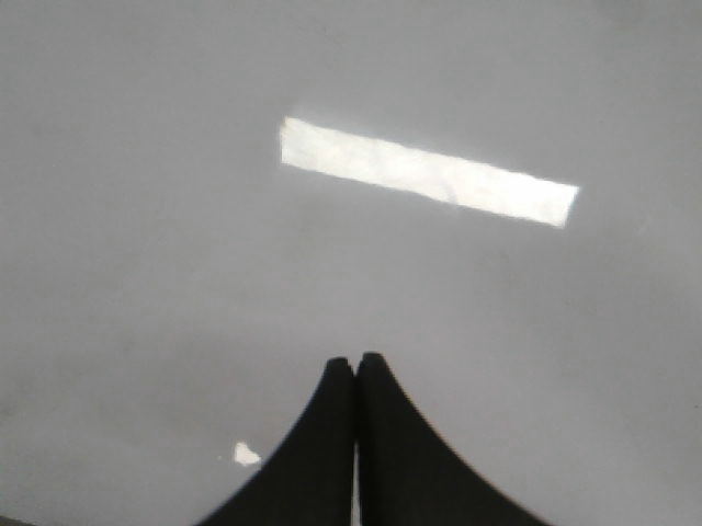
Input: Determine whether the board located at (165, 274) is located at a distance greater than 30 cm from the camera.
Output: no
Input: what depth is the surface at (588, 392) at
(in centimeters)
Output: The surface at (588, 392) sits 20.3 cm from the camera.
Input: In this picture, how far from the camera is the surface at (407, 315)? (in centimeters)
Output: In camera coordinates, the surface at (407, 315) has a depth of 21.0 cm.
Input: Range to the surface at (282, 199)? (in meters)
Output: Measured from the camera, the surface at (282, 199) is 0.216 m away.
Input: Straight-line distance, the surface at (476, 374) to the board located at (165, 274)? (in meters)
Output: Taking depth into account, the surface at (476, 374) and the board located at (165, 274) are 0.124 m apart.
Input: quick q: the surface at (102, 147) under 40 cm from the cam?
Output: yes
